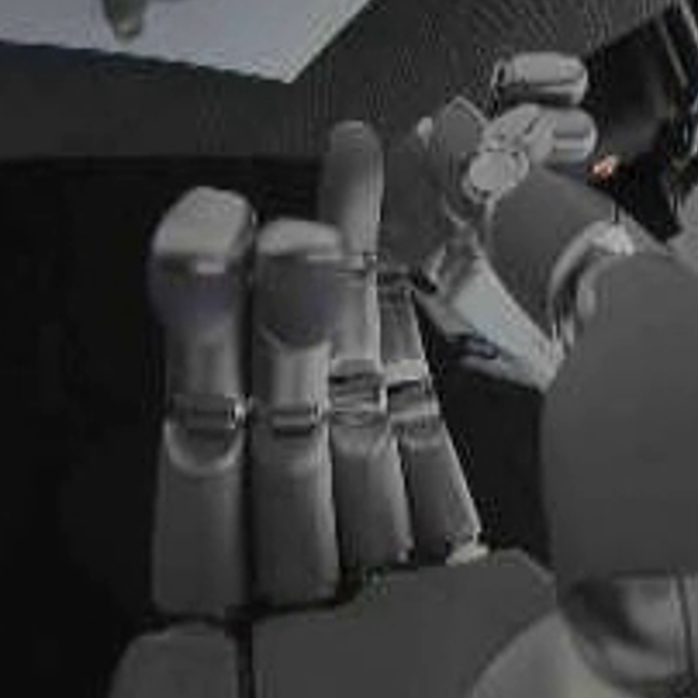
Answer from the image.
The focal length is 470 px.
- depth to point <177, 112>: 12.9 inches
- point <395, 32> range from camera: 13.7 inches
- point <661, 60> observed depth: 39.0 inches
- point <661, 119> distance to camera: 40.5 inches
